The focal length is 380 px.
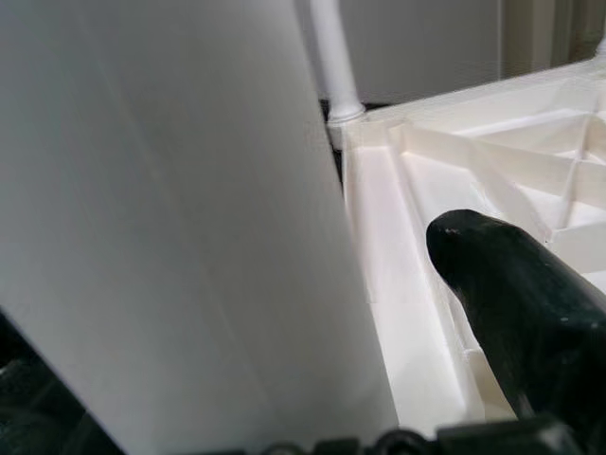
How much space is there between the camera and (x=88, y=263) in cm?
6.0

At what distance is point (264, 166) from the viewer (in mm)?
64

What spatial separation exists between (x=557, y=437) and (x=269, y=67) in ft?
0.217

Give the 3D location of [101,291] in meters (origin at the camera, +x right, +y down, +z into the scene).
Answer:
(-0.033, 0.011, 0.062)

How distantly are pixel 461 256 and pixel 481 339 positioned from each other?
0.018m

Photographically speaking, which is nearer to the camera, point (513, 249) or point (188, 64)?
point (188, 64)

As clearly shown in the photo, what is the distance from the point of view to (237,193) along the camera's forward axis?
2.46 inches

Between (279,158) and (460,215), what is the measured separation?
0.054 m

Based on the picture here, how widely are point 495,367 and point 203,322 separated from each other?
57mm

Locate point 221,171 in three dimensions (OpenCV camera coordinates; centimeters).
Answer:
(-1.3, -0.8, 6.1)

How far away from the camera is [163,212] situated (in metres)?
0.060

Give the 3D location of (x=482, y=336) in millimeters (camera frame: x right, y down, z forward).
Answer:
(37, 24, 80)

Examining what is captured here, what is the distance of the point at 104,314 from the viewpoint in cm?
6.4

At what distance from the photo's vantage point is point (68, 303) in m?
0.063

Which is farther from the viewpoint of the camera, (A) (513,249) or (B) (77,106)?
(A) (513,249)

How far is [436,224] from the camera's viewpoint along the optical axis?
0.096m

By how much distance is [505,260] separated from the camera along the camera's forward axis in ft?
0.244

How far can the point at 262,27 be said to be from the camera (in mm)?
59

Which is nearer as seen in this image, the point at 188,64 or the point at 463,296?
the point at 188,64

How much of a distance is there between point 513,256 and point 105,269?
0.243ft
